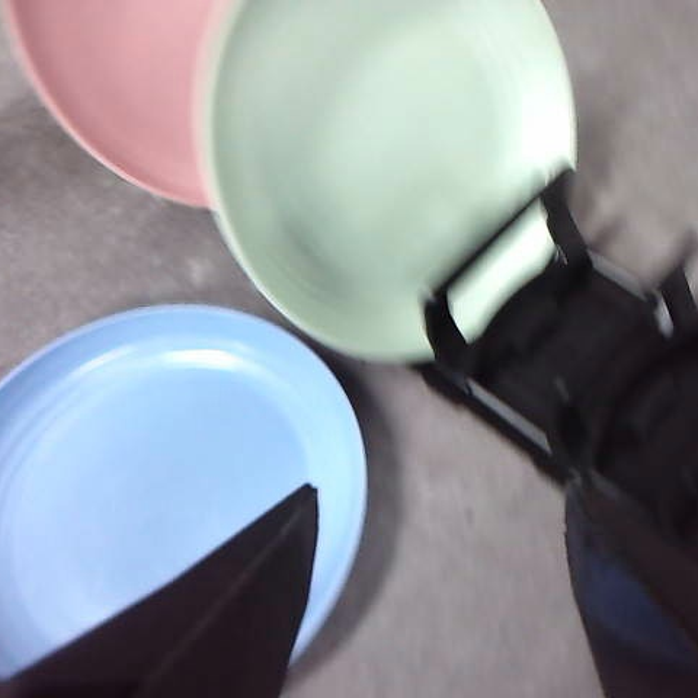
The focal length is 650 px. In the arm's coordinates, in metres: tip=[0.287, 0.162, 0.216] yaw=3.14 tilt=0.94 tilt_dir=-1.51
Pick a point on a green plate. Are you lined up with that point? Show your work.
Green plate: at (387, 162)
Going straight down, the gripper lands at: (477, 651)
Error right in the image ≈ -0.035 m
Error up in the image ≈ 0.201 m
Image right, in the arm's axes = (cos(yaw), sin(yaw)) = (cos(3.14), sin(3.14)) = (-1.000, 0.002)
Image up, in the arm's axes = (-sin(yaw), cos(yaw)) = (-0.002, -1.000)
Move = error right · image right + error up · image up = -0.035 · (-1.000, 0.002) + 0.201 · (-0.002, -1.000) = (0.035, -0.201) m
Goal = tip + move = (0.287, 0.162) + (0.035, -0.201) = (0.322, -0.039) m
Distance to move = √(0.035² + (-0.201)²) = 0.204 m
Lined up (within 0.02 m)? 0.204 ≥ 0.02, so no
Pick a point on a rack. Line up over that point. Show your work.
Rack: at (647, 394)
Going straight down, the gripper lands at: (477, 651)
Error right in the image ≈ 0.086 m
Error up in the image ≈ 0.111 m
Image right, in the arm's axes = (cos(yaw), sin(yaw)) = (cos(3.14), sin(3.14)) = (-1.000, 0.002)
Image up, in the arm's axes = (-sin(yaw), cos(yaw)) = (-0.002, -1.000)
Move = error right · image right + error up · image up = 0.086 · (-1.000, 0.002) + 0.111 · (-0.002, -1.000) = (-0.086, -0.111) m
Goal = tip + move = (0.287, 0.162) + (-0.086, -0.111) = (0.201, 0.051) m
Distance to move = √((-0.086)² + (-0.111)²) = 0.140 m
Already lined up (within 0.02 m)? 0.140 ≥ 0.02, so no
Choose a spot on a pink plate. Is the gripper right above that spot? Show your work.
Pink plate: at (102, 87)
Going straight down, the gripper lands at: (477, 651)
Error right in the image ≈ -0.176 m
Error up in the image ≈ 0.241 m
Image right, in the arm's axes = (cos(yaw), sin(yaw)) = (cos(3.14), sin(3.14)) = (-1.000, 0.002)
Image up, in the arm's axes = (-sin(yaw), cos(yaw)) = (-0.002, -1.000)
Move = error right · image right + error up · image up = -0.176 · (-1.000, 0.002) + 0.241 · (-0.002, -1.000) = (0.176, -0.241) m
Goal = tip + move = (0.287, 0.162) + (0.176, -0.241) = (0.463, -0.079) m
Distance to move = √(0.176² + (-0.241)²) = 0.298 m
Lined up (within 0.02 m)? 0.298 ≥ 0.02, so no
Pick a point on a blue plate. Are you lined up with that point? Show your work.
Blue plate: at (154, 466)
Going straight down, the gripper lands at: (477, 651)
Error right in the image ≈ -0.153 m
Error up in the image ≈ 0.079 m
Image right, in the arm's axes = (cos(yaw), sin(yaw)) = (cos(3.14), sin(3.14)) = (-1.000, 0.002)
Image up, in the arm's axes = (-sin(yaw), cos(yaw)) = (-0.002, -1.000)
Move = error right · image right + error up · image up = -0.153 · (-1.000, 0.002) + 0.079 · (-0.002, -1.000) = (0.153, -0.079) m
Goal = tip + move = (0.287, 0.162) + (0.153, -0.079) = (0.440, 0.083) m
Distance to move = √(0.153² + (-0.079)²) = 0.172 m
Lined up (within 0.02 m)? 0.172 ≥ 0.02, so no
